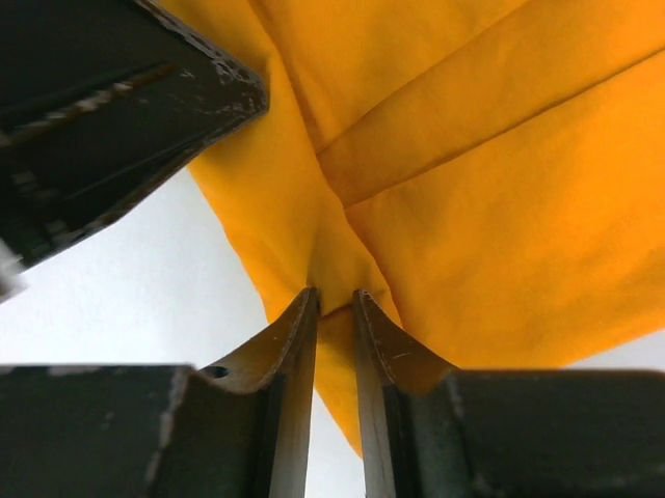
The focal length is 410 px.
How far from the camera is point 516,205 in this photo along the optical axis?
146 millimetres

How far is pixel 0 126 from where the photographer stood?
2.92 inches

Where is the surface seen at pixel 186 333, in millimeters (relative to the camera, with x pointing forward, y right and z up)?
(187, -70, -38)

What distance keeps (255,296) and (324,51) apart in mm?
101

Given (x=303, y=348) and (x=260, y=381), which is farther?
(x=303, y=348)

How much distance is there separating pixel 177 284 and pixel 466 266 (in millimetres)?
124

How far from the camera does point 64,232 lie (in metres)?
0.08

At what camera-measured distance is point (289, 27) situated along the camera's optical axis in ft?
0.47

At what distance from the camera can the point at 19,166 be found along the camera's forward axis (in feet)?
0.25

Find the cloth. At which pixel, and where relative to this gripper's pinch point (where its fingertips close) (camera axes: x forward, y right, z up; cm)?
(499, 208), offset (-0.3, 6.0, 3.3)

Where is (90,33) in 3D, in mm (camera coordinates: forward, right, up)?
(90, -55, 49)

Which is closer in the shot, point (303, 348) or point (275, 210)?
point (303, 348)

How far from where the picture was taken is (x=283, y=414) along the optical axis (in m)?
0.07

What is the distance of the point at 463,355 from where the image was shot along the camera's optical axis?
0.16 m

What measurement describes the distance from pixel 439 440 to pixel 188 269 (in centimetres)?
15.7

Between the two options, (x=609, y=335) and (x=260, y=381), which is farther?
(x=609, y=335)

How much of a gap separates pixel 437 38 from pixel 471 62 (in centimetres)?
1.4

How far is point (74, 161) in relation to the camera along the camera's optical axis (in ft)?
0.28
